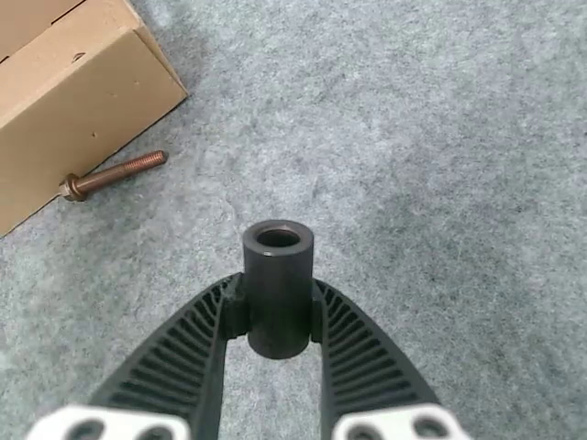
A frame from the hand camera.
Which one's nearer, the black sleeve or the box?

black sleeve

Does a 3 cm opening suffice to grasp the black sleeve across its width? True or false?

true

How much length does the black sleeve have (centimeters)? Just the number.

4.2

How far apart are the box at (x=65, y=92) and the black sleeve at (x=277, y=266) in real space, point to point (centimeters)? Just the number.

21.4

